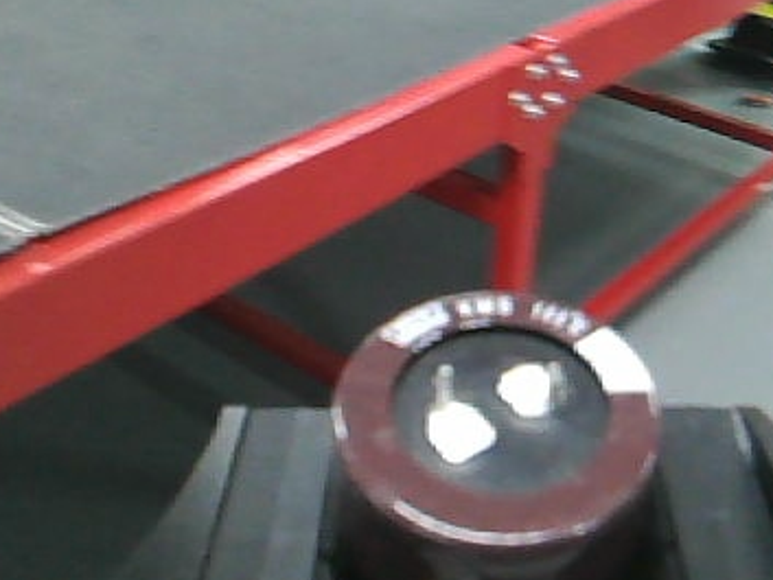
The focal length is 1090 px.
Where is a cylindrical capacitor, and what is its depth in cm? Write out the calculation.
Pixel: (498, 430)
Edge pixels: (342, 523), (642, 523)
Apparent size = 642 - 342 = 300 px
Physical size ≈ 2.7 cm
Distance from the camera = focal length × physical size / apparent size = 1090 × 2.7 / 300 = 9.8 cm
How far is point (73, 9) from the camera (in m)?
1.200
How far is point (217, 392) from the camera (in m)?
1.821
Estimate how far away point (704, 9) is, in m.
1.547
